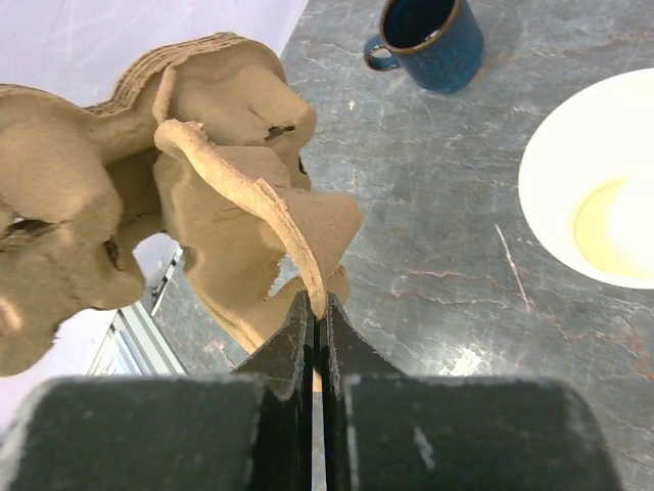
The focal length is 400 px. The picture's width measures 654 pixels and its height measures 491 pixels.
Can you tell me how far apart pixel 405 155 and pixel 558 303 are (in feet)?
0.587

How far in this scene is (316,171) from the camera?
0.433 metres

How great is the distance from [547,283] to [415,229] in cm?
11.3

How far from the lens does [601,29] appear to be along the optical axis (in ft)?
0.955

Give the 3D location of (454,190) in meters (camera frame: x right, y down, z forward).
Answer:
(0.109, -0.047, 0.336)

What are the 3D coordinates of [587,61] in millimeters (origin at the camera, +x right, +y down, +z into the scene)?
(194, -137, 293)

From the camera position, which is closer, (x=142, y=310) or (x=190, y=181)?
(x=190, y=181)

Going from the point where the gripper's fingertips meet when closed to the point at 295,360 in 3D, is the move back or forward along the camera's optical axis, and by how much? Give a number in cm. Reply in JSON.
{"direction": "back", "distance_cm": 6.3}

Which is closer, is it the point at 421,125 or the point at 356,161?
the point at 421,125

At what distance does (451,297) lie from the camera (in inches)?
12.66

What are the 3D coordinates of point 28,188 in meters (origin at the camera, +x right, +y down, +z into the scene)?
(-0.099, -0.019, 0.131)

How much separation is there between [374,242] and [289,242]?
26.1cm

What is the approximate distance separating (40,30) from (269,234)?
40.5cm

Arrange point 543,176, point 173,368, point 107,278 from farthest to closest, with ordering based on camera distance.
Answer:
point 173,368 → point 543,176 → point 107,278

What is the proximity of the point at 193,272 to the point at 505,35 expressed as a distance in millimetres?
323

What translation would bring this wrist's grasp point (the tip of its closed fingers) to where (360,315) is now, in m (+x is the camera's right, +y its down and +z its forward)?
(0.034, 0.043, 0.219)

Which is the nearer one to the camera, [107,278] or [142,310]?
[107,278]

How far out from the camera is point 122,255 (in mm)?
165

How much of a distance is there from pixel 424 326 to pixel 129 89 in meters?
0.267

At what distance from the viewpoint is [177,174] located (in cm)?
16.0

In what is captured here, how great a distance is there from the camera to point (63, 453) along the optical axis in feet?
0.101

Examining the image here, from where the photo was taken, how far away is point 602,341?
25.7 centimetres

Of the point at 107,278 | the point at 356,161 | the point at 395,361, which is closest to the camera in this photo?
the point at 107,278

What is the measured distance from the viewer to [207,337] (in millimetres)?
491

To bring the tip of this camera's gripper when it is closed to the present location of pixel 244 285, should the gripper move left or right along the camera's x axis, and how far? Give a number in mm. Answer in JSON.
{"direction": "left", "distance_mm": 37}

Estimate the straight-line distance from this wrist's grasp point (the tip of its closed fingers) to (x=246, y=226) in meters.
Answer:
0.058

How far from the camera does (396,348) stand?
34.1 cm
